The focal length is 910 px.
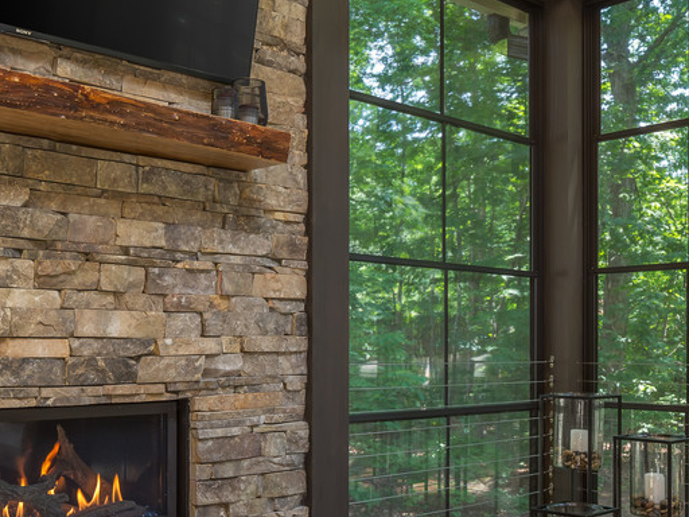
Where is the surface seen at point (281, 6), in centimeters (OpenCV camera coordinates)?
(-21, -84, 306)

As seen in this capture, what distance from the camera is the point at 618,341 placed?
13.2 feet

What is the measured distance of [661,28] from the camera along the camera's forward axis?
3981 mm

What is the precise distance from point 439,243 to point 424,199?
0.61 ft

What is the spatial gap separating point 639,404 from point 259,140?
2147 mm

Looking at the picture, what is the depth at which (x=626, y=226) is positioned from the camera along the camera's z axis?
4020 millimetres

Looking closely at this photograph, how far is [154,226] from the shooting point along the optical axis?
2.69 meters

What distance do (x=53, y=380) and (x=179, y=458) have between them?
52 cm

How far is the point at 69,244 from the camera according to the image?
2507 mm

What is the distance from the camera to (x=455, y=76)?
3793 mm

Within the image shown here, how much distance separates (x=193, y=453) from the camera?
2.76m

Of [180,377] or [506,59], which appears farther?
[506,59]

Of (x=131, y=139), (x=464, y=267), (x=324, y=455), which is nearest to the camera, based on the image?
(x=131, y=139)

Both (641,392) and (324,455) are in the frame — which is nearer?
(324,455)

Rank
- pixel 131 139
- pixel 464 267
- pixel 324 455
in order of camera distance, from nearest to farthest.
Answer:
pixel 131 139 < pixel 324 455 < pixel 464 267

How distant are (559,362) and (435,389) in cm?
77

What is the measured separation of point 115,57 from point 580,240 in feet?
7.75

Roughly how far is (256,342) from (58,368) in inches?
26.6

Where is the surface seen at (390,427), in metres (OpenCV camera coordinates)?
(0.18, 0.64, 3.43)

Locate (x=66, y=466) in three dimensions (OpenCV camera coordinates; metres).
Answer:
(-0.80, 0.60, 2.57)

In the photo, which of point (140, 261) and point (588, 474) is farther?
point (588, 474)

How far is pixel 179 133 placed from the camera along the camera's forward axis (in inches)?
99.2

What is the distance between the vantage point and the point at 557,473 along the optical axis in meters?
4.03
